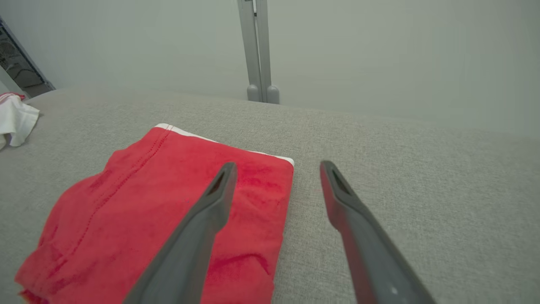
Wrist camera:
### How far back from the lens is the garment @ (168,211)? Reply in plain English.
I'd say 5.7 in.

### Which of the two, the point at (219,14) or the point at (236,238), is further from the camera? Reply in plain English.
The point at (219,14) is the farther one.

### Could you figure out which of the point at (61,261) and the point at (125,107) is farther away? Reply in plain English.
The point at (125,107), I'd say.

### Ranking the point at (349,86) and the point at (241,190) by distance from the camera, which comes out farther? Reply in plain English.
Farther: the point at (349,86)

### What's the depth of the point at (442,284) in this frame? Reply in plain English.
I'd say 5.7 in.

